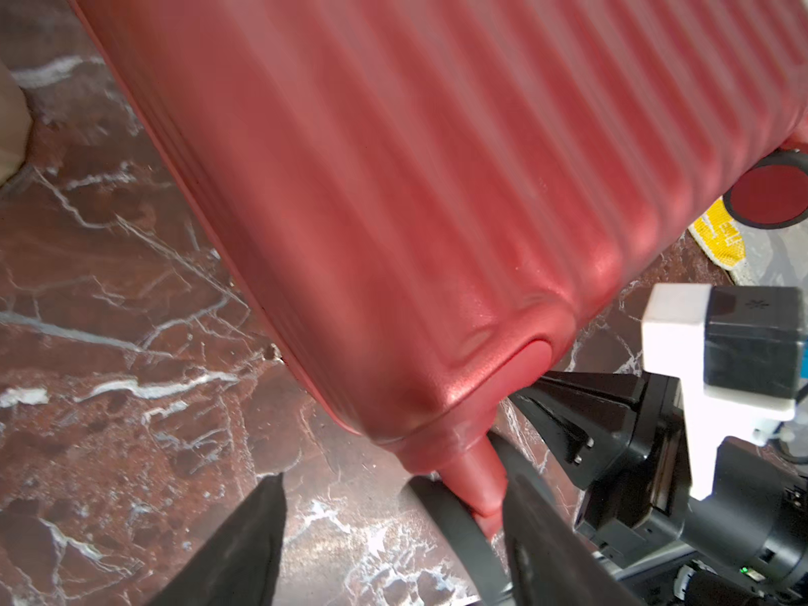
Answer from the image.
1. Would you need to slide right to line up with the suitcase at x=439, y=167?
Yes
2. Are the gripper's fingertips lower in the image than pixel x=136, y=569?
No
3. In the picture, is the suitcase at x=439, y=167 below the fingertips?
No
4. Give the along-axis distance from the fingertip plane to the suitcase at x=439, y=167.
0.074 metres
